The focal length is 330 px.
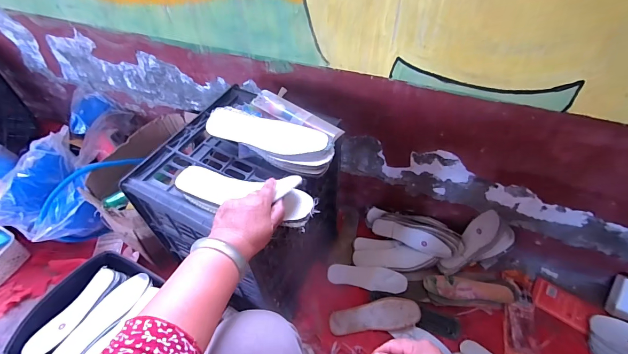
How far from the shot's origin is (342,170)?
960 millimetres

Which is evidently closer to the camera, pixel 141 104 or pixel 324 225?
pixel 324 225

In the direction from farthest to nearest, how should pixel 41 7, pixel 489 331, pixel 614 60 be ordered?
pixel 41 7, pixel 489 331, pixel 614 60

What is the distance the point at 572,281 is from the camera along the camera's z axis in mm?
918

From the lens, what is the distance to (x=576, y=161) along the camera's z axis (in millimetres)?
687

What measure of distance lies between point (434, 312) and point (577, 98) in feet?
1.946

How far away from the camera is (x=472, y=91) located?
0.662 meters

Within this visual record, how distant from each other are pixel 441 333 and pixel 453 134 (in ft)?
1.640

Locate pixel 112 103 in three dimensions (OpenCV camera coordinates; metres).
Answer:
(-0.716, -0.262, 1.178)

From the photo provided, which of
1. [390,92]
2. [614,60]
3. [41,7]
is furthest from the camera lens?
[41,7]

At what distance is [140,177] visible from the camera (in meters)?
0.589

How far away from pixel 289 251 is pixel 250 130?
28.4 cm

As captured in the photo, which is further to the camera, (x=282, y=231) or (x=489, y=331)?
(x=489, y=331)

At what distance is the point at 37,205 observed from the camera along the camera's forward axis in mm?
892

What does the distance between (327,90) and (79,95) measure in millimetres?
935

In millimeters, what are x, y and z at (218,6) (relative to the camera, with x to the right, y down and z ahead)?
(-215, -382, 742)

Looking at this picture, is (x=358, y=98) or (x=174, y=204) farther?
(x=358, y=98)

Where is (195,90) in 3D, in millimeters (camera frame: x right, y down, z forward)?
(-351, -255, 977)

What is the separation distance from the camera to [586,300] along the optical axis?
34.83 inches

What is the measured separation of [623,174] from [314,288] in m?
0.739

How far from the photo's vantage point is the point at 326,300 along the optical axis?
0.890 meters

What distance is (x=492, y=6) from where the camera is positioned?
55.0 cm

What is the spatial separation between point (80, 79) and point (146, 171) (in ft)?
2.709
